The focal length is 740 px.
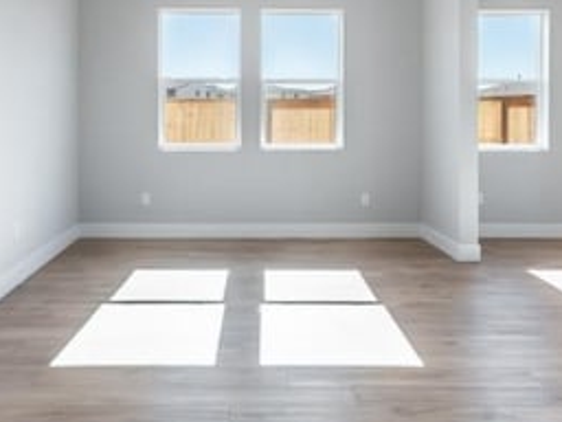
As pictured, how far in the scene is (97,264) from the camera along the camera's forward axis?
5.87 metres

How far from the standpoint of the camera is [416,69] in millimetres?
7230

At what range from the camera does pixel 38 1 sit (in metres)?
5.46

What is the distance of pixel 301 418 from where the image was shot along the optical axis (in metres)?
2.96

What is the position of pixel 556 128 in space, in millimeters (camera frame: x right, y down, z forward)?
(2693, -829, 7374)

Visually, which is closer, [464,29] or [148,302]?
[148,302]

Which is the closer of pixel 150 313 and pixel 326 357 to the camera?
pixel 326 357

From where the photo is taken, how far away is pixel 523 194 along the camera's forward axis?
24.4 feet

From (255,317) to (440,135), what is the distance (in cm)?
305

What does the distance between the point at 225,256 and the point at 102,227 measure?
5.11 ft

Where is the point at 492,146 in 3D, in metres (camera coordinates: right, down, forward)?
(2.10, -0.66, 7.47)

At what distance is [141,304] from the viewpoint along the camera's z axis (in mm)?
4653

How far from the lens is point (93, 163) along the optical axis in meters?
7.11

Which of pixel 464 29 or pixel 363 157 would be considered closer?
pixel 464 29

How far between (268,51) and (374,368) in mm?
4348

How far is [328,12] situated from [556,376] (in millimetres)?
4592

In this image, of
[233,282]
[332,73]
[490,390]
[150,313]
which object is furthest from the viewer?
[332,73]

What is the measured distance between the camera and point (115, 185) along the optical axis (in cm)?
715

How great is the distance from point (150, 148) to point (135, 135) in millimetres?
197

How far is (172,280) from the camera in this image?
17.5ft

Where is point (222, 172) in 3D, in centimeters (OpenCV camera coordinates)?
(-58, -39, 725)

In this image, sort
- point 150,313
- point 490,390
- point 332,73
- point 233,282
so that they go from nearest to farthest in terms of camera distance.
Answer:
point 490,390
point 150,313
point 233,282
point 332,73

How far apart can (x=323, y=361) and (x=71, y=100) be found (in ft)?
13.5
